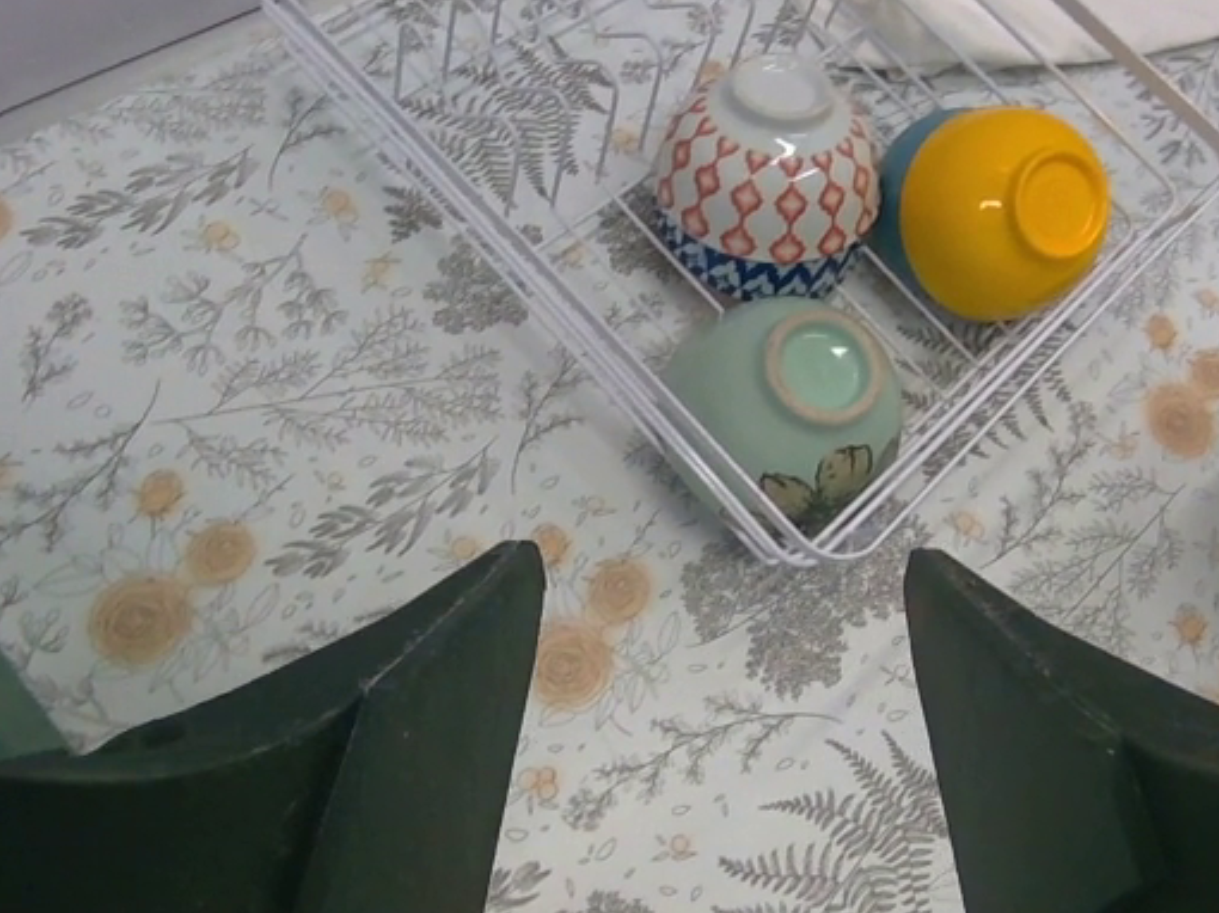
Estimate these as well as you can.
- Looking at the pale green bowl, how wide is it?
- 9.9 cm
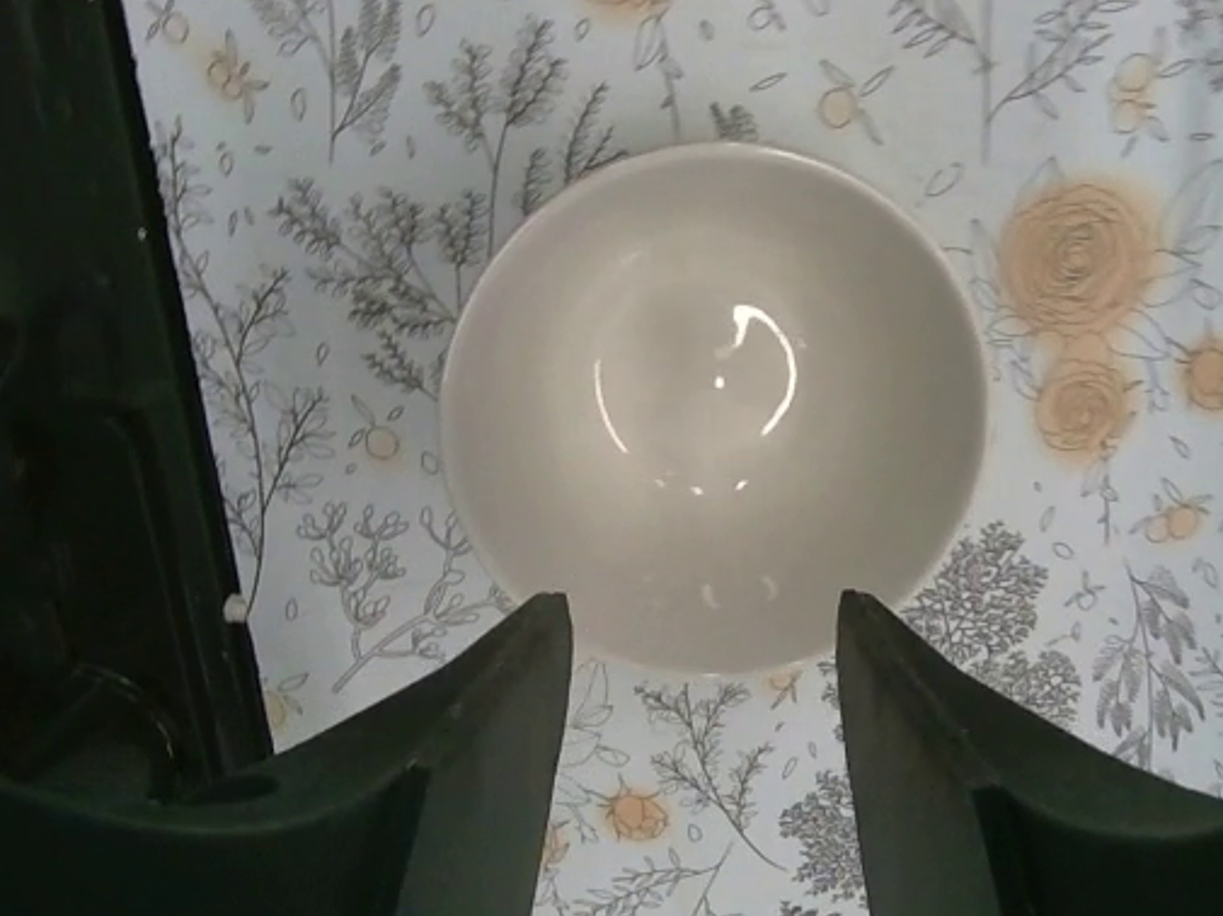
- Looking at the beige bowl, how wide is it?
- 11.3 cm
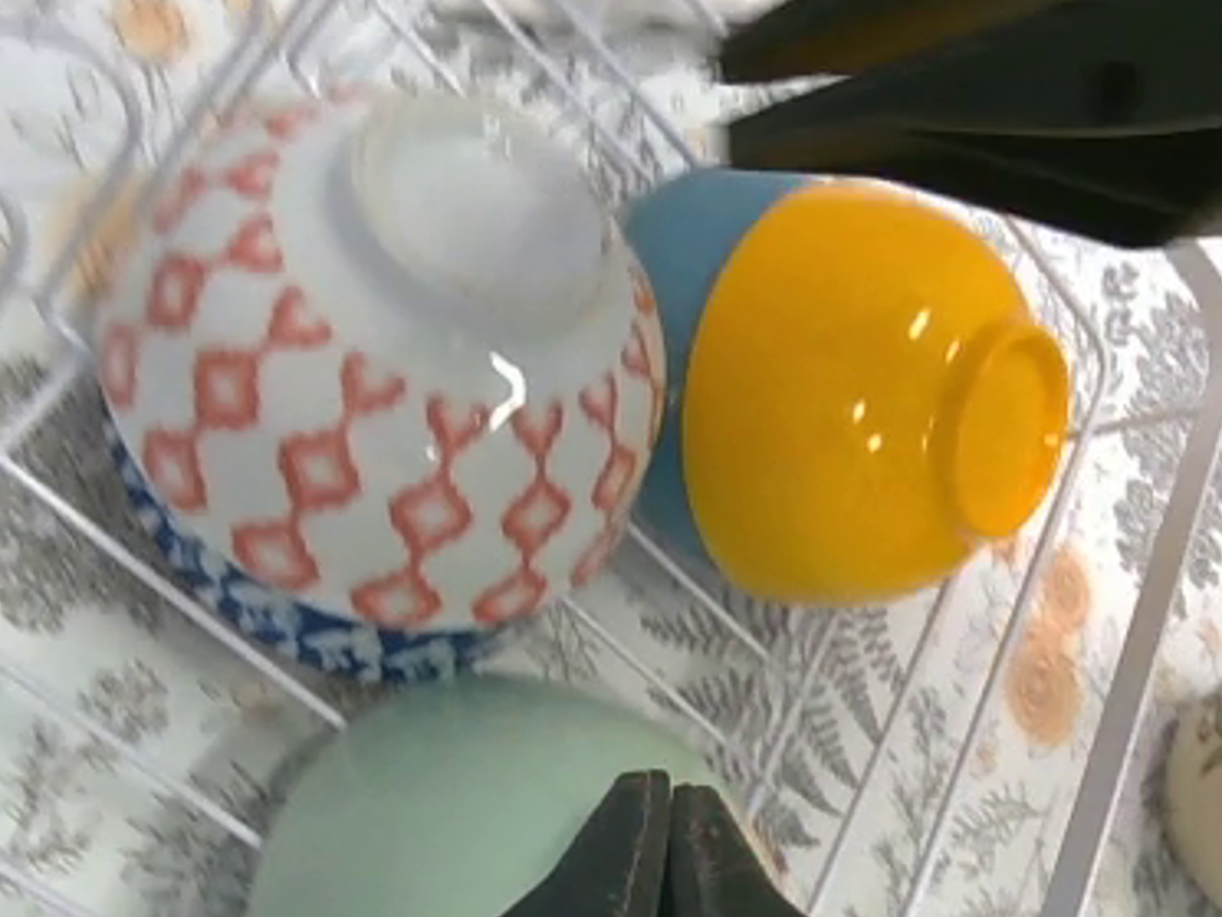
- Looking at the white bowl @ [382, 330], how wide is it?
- 10.1 cm
